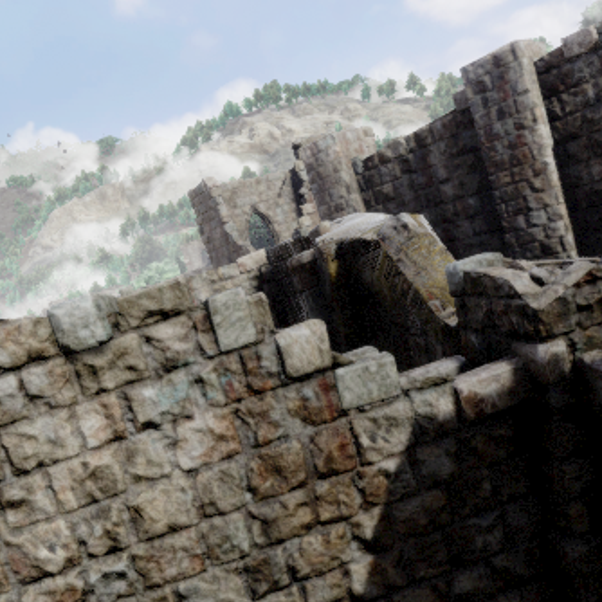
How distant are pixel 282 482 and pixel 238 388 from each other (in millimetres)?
882

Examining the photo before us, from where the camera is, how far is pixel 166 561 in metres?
4.49

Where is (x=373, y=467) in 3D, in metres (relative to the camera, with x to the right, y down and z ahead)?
(0.62, 1.48, 4.96)

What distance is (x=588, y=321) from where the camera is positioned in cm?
506

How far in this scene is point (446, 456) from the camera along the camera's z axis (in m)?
5.14

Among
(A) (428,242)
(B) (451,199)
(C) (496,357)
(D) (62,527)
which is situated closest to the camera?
(D) (62,527)

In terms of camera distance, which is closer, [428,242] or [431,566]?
[431,566]

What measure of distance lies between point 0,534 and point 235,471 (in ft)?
6.32

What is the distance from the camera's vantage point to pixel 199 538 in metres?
4.56

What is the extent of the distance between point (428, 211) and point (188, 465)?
11880mm

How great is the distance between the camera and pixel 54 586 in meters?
4.25

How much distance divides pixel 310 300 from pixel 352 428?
517cm

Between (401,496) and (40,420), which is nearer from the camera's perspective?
(40,420)

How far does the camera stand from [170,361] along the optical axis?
4.61 m

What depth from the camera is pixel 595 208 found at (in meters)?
12.7

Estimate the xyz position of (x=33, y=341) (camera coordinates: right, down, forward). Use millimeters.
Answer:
(-2100, 330, 4339)

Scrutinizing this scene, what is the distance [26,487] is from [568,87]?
12.5 metres

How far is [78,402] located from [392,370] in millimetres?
2620

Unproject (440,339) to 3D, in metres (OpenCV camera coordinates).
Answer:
(1.70, 0.53, 7.30)

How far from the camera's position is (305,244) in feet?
36.6

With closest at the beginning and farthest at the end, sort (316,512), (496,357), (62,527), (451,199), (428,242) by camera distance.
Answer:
(62,527) → (316,512) → (496,357) → (428,242) → (451,199)

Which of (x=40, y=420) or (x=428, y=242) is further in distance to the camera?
(x=428, y=242)

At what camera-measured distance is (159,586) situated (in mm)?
4483
